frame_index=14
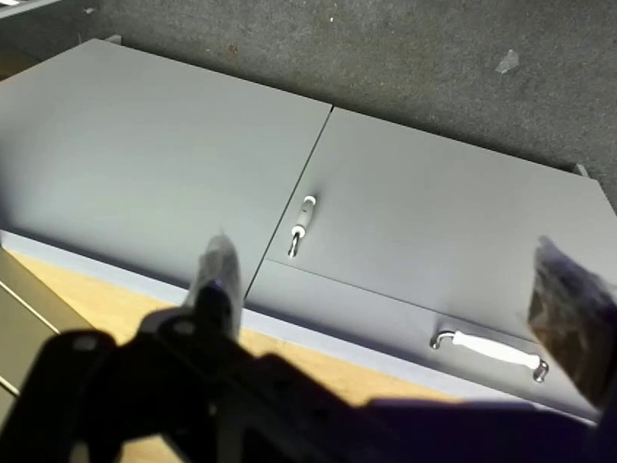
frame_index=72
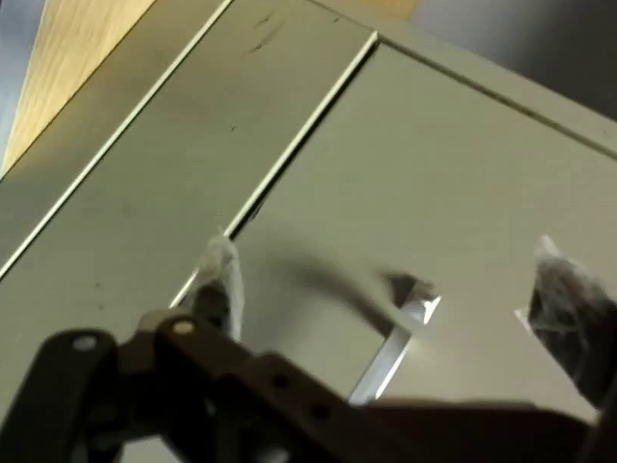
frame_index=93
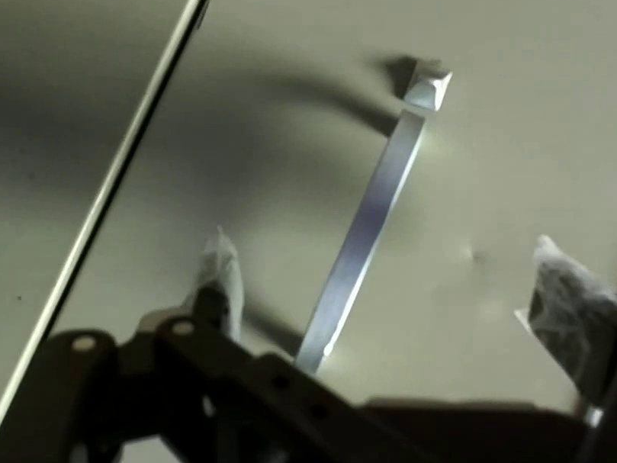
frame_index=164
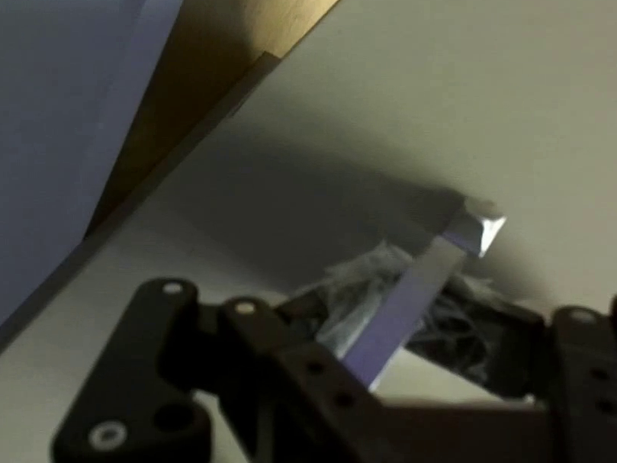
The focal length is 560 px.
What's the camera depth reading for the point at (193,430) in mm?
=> 87 millimeters
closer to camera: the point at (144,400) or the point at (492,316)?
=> the point at (144,400)
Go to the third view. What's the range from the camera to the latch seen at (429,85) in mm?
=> 184 millimeters
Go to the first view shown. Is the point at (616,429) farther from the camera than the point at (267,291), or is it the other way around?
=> the point at (267,291)
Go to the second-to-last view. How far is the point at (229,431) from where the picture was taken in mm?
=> 96 millimeters
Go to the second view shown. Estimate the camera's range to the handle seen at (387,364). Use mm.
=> 234 millimeters
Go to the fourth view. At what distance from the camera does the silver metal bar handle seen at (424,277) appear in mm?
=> 142 millimeters
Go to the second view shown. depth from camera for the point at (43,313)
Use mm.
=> 238 millimeters
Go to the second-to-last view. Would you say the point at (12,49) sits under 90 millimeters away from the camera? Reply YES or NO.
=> NO
